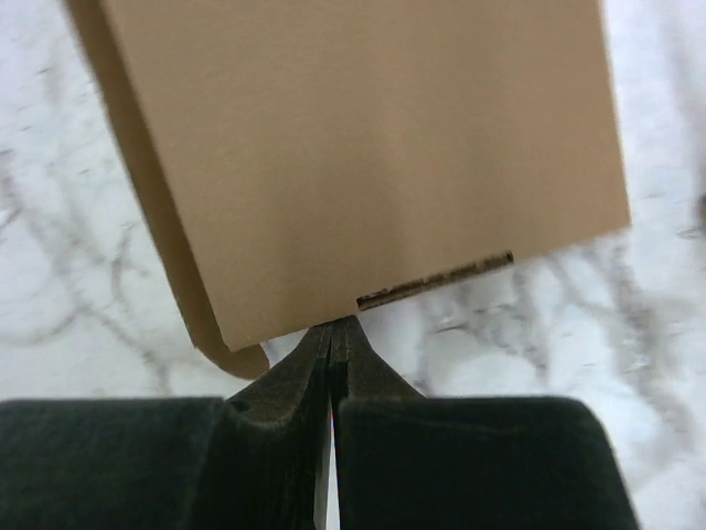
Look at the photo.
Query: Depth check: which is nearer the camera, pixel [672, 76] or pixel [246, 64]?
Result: Pixel [246, 64]
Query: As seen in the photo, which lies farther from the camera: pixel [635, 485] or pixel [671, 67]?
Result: Pixel [635, 485]
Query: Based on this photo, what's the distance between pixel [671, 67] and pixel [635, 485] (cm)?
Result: ~17.9 centimeters
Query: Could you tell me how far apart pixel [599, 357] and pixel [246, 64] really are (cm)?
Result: ~17.5 centimeters
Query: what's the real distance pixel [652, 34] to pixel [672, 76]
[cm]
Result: ~1.7 centimeters
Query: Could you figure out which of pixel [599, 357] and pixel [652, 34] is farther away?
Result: Pixel [599, 357]
